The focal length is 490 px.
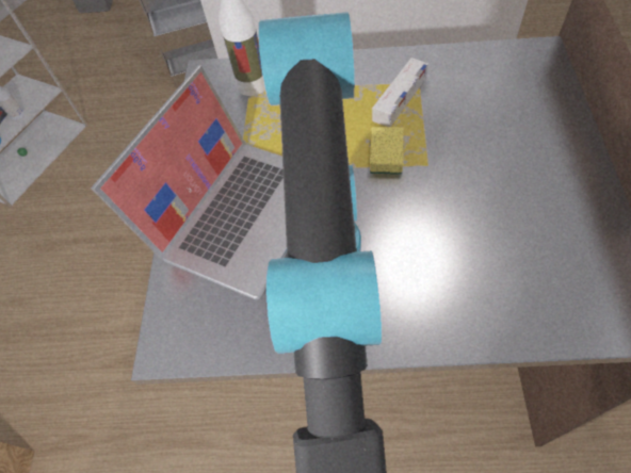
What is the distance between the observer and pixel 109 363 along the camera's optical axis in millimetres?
1809

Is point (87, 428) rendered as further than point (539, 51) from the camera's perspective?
Yes

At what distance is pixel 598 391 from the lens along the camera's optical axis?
3.630 ft

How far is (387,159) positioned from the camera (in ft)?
3.43

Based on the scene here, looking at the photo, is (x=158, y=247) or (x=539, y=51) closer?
(x=158, y=247)

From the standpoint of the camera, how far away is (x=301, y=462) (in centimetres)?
45.9

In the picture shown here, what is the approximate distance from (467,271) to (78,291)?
1654 millimetres

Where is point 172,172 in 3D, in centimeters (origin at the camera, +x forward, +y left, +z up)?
(96.6, 27.8, 12.4)

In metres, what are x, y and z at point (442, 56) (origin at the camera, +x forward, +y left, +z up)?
(1.257, -0.325, 0.457)

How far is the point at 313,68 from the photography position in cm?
55.7

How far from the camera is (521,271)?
90.9 centimetres

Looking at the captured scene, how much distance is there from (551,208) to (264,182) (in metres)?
0.60

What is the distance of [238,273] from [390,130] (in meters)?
0.46

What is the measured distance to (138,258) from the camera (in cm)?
205.6

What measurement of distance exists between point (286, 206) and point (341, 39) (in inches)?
7.88

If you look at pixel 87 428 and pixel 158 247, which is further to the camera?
pixel 87 428

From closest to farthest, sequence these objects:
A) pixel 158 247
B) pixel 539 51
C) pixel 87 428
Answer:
pixel 158 247
pixel 539 51
pixel 87 428

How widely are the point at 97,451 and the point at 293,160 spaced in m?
1.55

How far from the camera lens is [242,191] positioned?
3.462ft

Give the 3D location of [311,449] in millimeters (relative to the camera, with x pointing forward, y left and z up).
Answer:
(458, 4, -205)

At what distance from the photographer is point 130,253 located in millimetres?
2074

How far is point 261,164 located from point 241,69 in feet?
0.82

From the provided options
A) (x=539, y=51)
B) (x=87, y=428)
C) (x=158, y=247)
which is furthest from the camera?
(x=87, y=428)
